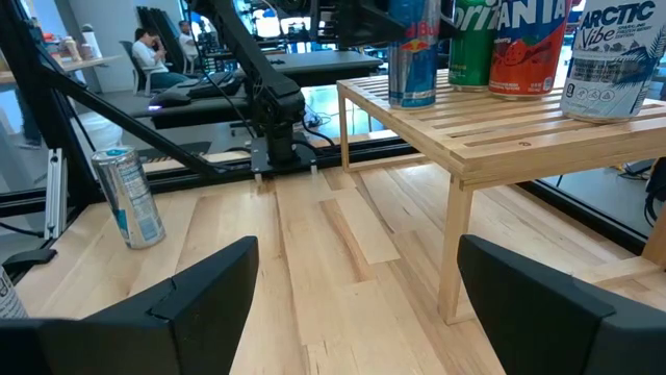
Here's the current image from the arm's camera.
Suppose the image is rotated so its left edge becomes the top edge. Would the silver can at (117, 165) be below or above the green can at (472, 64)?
Above
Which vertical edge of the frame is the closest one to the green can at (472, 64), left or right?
Right
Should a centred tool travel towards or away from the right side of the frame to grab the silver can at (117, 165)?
Away from
